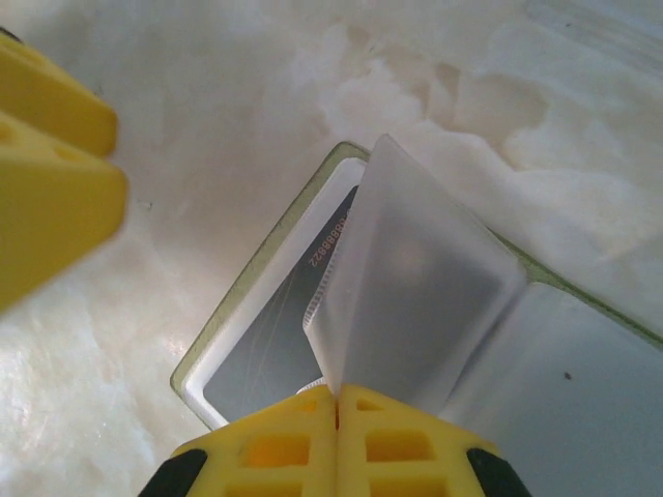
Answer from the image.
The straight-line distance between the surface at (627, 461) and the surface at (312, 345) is 9.3 centimeters.
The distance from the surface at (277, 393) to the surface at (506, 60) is 13.5 centimeters.
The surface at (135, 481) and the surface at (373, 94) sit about 16.1 centimeters from each other.
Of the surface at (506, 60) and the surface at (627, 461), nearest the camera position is the surface at (627, 461).
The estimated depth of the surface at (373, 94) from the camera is 14.3 centimeters.
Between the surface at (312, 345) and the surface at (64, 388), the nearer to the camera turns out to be the surface at (312, 345).
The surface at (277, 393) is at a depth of 13.6 centimeters.
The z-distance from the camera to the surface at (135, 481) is 14.3 centimeters.
